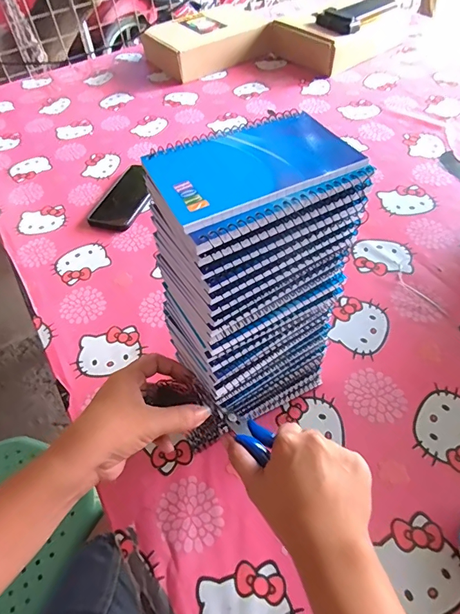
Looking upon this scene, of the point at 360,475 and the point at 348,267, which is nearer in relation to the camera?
the point at 360,475

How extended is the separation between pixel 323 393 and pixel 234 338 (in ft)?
0.654

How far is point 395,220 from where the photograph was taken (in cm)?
65.2

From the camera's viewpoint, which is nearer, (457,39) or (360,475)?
(360,475)

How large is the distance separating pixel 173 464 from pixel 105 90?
0.952m

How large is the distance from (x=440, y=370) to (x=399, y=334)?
62 mm

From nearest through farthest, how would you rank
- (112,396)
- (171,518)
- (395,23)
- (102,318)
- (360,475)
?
(360,475), (112,396), (171,518), (102,318), (395,23)

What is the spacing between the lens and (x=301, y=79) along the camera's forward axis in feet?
3.225

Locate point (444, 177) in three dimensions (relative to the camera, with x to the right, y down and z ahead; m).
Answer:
(0.364, -0.221, 0.713)

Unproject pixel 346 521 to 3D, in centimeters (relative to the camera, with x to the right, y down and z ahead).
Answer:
(7.7, 14.2, 27.9)

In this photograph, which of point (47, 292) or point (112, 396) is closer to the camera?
point (112, 396)

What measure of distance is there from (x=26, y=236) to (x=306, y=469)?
23.65 inches

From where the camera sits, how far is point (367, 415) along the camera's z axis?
1.503ft

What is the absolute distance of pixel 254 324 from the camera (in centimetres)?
32.6

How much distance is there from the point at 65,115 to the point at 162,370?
81.8 cm

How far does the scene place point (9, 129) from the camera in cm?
92.5

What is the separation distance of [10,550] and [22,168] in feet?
2.418

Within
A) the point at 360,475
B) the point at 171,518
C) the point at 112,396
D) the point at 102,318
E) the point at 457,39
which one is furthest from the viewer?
the point at 457,39

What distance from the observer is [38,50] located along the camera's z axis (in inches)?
44.04

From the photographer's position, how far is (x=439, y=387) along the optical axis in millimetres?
472

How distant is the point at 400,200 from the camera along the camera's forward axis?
682 millimetres

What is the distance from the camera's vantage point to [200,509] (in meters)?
0.408

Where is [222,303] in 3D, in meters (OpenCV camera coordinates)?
(-0.005, -0.002, 0.283)
